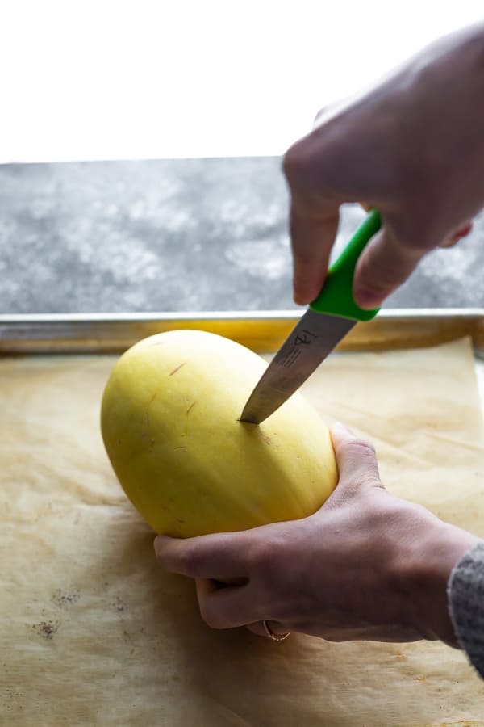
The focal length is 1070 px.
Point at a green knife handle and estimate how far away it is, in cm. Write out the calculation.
Location: (344, 276)
Endpoints: (334, 314), (373, 209)
Span in pixels = √((373 - 334)² + (314 - 209)²) = 112 px
True span ≈ 5.9 cm
Depth = focal length · true span / span in pixels = 1070 · 5.9 / 112 = 56.4 cm
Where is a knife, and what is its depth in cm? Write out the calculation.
Location: (315, 330)
Endpoints: (255, 422), (379, 214)
Span in pixels = √((379 - 255)² + (422 - 214)²) = 242 px
True span ≈ 14.1 cm
Depth = focal length · true span / span in pixels = 1070 · 14.1 / 242 = 62.3 cm
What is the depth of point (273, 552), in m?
0.640
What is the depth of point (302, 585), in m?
0.632
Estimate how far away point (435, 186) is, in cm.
48.0
